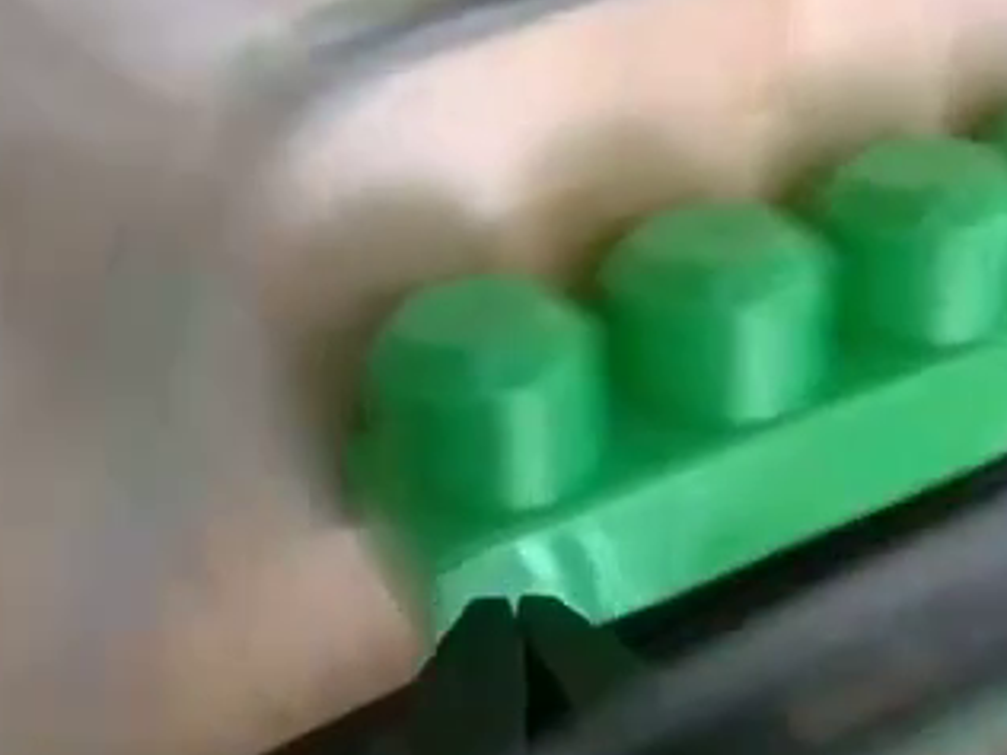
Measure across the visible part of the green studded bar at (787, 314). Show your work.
Real size: about 4.5 cm
Endpoints: (751, 201), (852, 516)
Apparent size = sqrt((852 - 751)^2 + (516 - 201)^2) = 331 px
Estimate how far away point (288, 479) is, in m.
0.14
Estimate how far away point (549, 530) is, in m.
0.12
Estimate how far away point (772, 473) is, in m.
0.13
